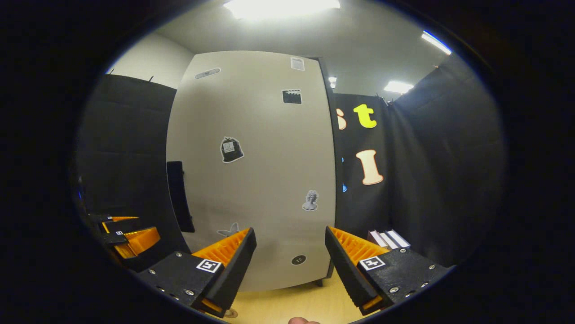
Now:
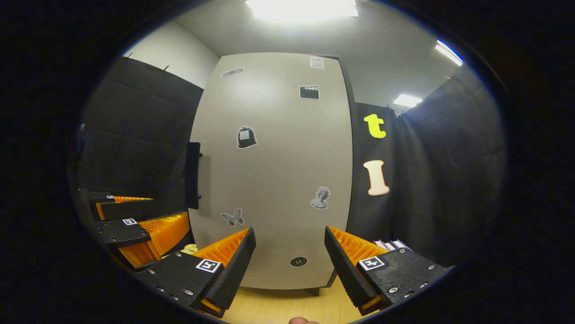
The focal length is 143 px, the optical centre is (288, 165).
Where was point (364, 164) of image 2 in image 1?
[357, 155]
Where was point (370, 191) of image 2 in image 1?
[364, 181]
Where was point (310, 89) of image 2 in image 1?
[292, 93]
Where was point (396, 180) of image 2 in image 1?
[390, 169]
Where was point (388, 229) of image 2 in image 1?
[386, 216]
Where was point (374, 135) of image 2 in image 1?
[364, 125]
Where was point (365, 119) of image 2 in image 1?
[355, 109]
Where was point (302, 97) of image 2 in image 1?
[285, 102]
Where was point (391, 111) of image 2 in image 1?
[380, 100]
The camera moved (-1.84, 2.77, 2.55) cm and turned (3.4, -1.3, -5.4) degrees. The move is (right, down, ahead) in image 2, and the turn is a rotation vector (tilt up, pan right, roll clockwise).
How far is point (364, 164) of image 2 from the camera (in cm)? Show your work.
In image 1: (357, 155)
Lens distortion: too large to triangulate
Depth by eye ≈ 93.1 cm
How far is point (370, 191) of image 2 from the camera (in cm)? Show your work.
In image 1: (364, 181)
Lens distortion: too large to triangulate
Depth by eye ≈ 85.5 cm
